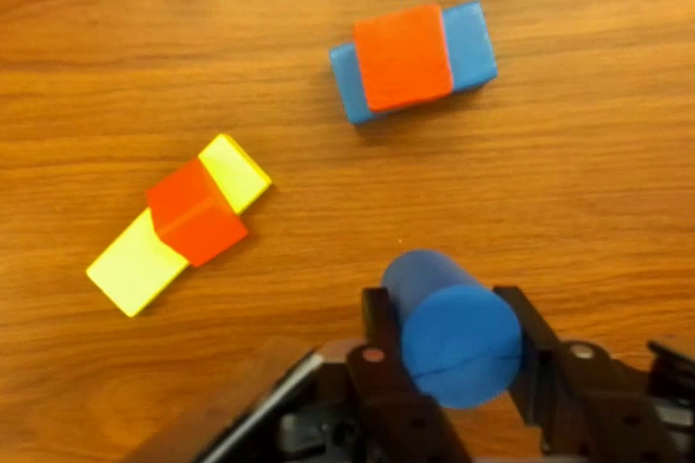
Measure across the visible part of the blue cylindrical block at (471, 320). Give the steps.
Physical span ≈ 2.7 cm
Edges: (402, 339), (512, 310)
Span in pixels = √((512 − 402)² + (339 − 310)²) = 114 px
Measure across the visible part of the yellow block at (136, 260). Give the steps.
Physical span ≈ 3.1 cm
Edges: (116, 240), (163, 289)
Span in pixels = √((163 − 116)² + (289 − 240)²) = 68 px
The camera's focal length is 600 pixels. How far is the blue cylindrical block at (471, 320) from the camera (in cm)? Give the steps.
Distance = focal length × physical span ÷ span in pixels = 600 × 2.7 ÷ 114 = 14.2 cm
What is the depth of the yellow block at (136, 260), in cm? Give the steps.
Distance = focal length × physical span ÷ span in pixels = 600 × 3.1 ÷ 68 = 27.4 cm
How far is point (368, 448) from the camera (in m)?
0.103
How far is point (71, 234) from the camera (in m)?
0.291
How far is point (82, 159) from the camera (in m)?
0.283
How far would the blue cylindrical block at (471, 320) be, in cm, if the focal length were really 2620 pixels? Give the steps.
Distance = focal length × physical span ÷ span in pixels = 2620 × 2.7 ÷ 114 = 62.1 cm
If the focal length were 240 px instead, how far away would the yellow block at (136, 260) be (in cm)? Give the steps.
Distance = focal length × physical span ÷ span in pixels = 240 × 3.1 ÷ 68 = 10.9 cm
